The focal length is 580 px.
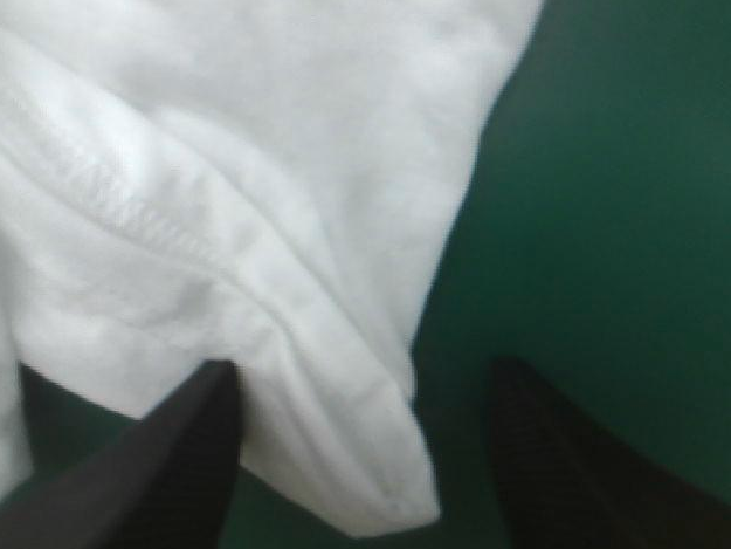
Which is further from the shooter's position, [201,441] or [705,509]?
[201,441]

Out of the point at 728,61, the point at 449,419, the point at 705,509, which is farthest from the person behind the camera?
the point at 449,419

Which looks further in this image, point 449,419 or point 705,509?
point 449,419

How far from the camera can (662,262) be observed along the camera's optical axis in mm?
107

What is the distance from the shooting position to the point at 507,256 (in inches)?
4.11

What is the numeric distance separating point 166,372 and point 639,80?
0.328ft

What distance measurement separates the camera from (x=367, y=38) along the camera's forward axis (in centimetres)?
9.4

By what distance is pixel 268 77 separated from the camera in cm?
9.6

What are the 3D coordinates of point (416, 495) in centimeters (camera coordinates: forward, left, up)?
(11.9, -1.0, -4.4)

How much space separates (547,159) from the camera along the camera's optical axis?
0.318 feet

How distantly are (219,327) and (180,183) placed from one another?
28 millimetres

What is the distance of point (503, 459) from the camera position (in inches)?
4.35

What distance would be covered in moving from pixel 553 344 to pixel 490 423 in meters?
0.020

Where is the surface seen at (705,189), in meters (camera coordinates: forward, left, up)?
(0.100, -0.058, 0.015)

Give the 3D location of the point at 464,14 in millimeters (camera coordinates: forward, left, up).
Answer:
(92, -16, 42)

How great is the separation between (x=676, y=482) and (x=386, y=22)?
0.078m

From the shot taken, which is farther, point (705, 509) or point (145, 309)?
point (145, 309)

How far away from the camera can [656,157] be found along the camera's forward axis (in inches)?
3.84

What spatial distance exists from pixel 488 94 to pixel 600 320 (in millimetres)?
49

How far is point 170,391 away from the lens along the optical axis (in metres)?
0.116

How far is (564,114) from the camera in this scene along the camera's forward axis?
0.094 meters

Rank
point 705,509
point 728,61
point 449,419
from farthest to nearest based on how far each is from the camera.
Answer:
point 449,419 → point 728,61 → point 705,509

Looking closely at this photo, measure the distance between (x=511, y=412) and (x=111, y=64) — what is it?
90mm
